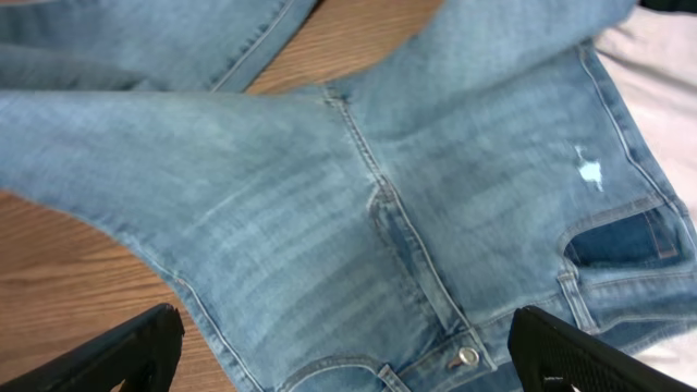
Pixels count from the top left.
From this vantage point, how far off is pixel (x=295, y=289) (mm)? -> roughly 324 mm
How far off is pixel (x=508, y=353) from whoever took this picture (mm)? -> roughly 286 mm
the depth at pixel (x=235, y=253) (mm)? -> roughly 328 mm
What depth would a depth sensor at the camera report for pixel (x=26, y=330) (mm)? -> roughly 336 mm
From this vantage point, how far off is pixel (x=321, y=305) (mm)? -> roughly 322 mm
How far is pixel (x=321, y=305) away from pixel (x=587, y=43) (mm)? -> roughly 325 mm
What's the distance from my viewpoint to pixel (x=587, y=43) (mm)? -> roughly 298 mm
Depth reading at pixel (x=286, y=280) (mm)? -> roughly 325 mm
